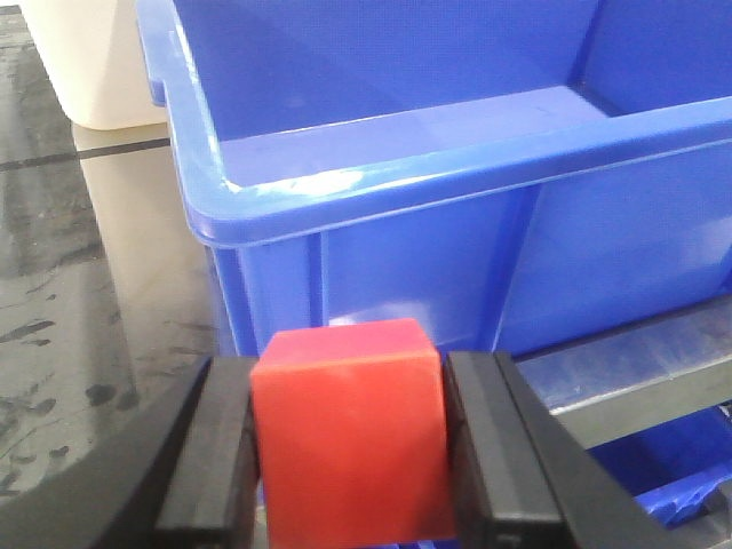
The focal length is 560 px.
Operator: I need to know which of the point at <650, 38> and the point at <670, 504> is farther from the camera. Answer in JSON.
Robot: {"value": "point at <670, 504>"}
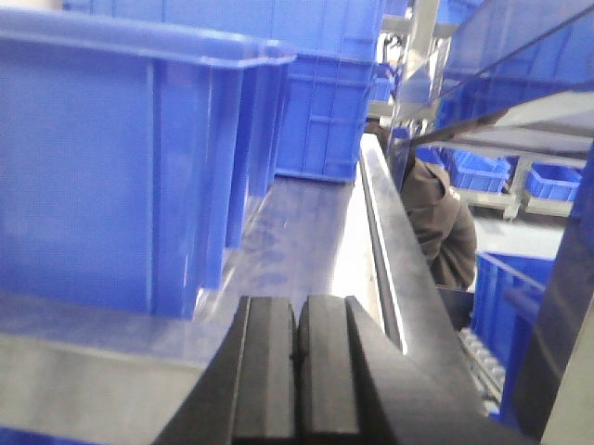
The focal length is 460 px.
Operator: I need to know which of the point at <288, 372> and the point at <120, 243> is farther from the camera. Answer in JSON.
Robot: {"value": "point at <120, 243>"}
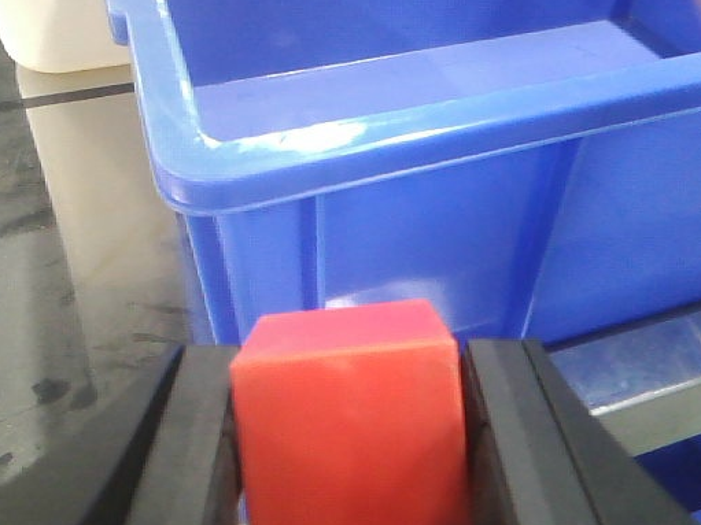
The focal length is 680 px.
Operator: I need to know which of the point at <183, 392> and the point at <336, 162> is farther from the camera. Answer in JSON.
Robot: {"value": "point at <336, 162>"}
